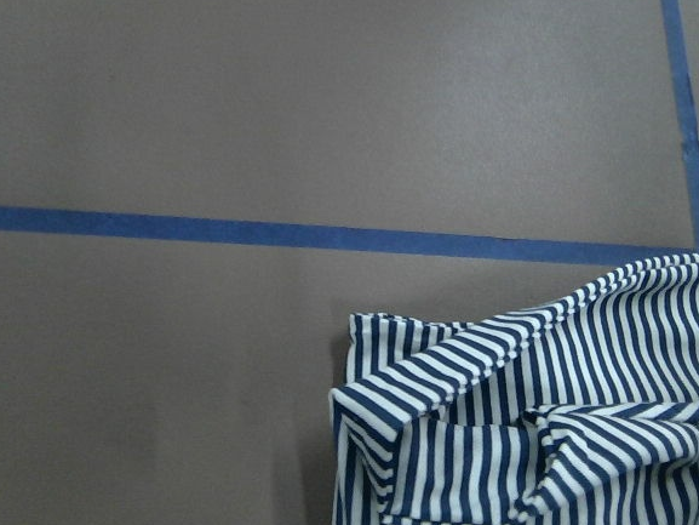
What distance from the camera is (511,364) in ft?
0.711

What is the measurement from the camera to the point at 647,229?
24.8 centimetres

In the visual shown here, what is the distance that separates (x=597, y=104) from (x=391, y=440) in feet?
0.596

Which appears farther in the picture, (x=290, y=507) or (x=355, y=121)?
(x=355, y=121)

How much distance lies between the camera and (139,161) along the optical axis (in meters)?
0.233

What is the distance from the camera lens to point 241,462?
0.209 meters

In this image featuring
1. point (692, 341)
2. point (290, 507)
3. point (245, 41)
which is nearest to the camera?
point (290, 507)

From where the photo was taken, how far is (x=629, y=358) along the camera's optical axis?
0.225 m

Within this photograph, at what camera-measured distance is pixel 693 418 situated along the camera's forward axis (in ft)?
0.704

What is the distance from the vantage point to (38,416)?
8.13 inches

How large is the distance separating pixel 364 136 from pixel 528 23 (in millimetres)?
102

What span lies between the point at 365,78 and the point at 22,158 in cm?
14.7

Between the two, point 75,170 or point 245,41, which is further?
point 245,41

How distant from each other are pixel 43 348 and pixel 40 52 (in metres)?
0.125

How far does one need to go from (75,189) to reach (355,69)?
12.9 centimetres

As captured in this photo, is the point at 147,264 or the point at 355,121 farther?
the point at 355,121

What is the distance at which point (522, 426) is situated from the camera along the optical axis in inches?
8.31

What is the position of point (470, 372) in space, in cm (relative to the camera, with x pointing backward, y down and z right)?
(-20.1, 4.0, 4.3)

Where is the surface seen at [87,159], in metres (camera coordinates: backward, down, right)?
(-0.231, -0.042, -0.107)

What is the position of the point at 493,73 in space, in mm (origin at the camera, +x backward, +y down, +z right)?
(-260, -88, 67)

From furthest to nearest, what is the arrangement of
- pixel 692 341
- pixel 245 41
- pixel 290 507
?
pixel 245 41 → pixel 692 341 → pixel 290 507

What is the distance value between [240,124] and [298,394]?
116mm

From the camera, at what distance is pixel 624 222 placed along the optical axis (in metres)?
0.248
